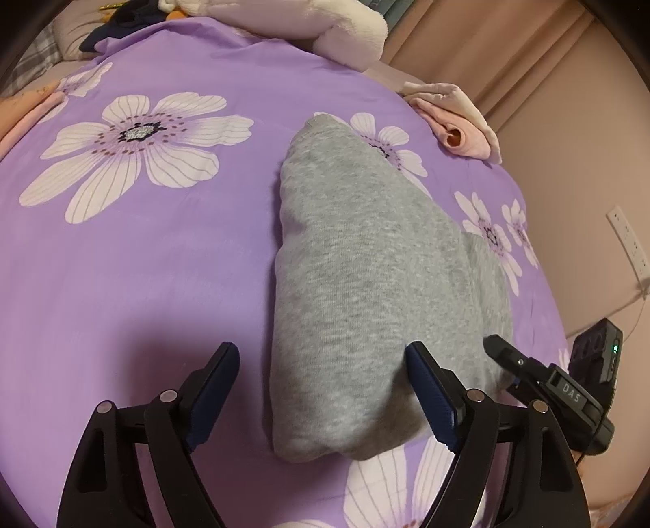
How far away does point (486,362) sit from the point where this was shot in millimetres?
167 mm

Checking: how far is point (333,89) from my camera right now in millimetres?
434 mm

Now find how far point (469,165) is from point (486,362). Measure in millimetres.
603 mm

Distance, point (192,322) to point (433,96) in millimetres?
713 mm

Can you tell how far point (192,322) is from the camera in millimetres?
124 mm

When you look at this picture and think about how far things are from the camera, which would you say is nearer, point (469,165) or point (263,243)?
Point (263,243)

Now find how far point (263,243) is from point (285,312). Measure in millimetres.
70 mm

